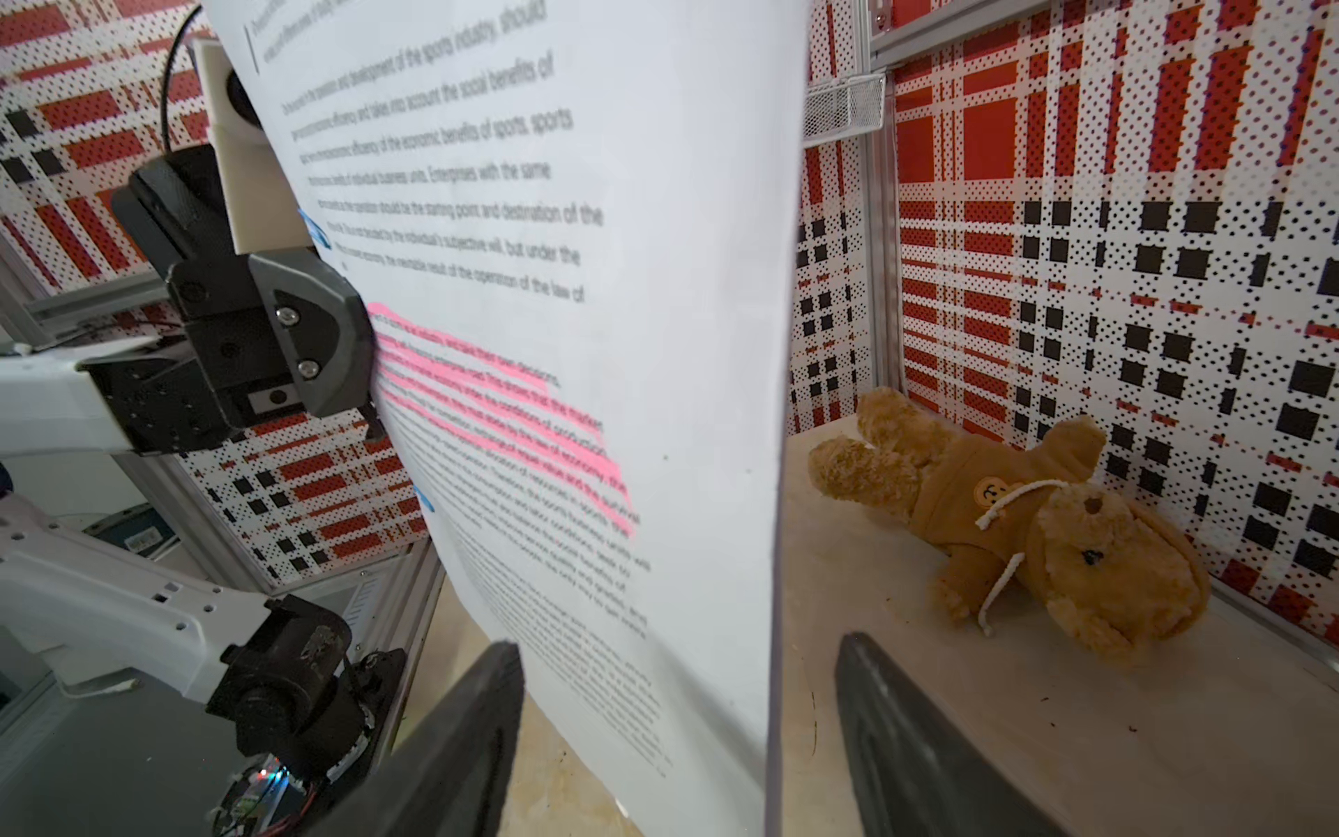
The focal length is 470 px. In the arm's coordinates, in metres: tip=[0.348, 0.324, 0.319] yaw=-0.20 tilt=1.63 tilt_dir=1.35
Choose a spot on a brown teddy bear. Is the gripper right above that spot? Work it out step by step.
Brown teddy bear: pixel (1012, 523)
Going straight down, the gripper lands at: (697, 759)
Gap right in the image ≈ 0.257 m
Gap up in the image ≈ 0.273 m
Image right, in the arm's axes = (cos(yaw), sin(yaw)) = (cos(-0.20), sin(-0.20)) = (0.980, -0.199)
Image up, in the arm's axes = (-sin(yaw), cos(yaw)) = (0.199, 0.980)
Move = gap right × image right + gap up × image up = 0.257 × (0.980, -0.199) + 0.273 × (0.199, 0.980) = (0.306, 0.216) m
Goal = tip + move = (0.348, 0.324) + (0.306, 0.216) = (0.654, 0.540) m
Length of the move = √(0.306² + 0.216²) = 0.375 m
Lined up (within 0.02 m)? 0.375 ≥ 0.02, so no
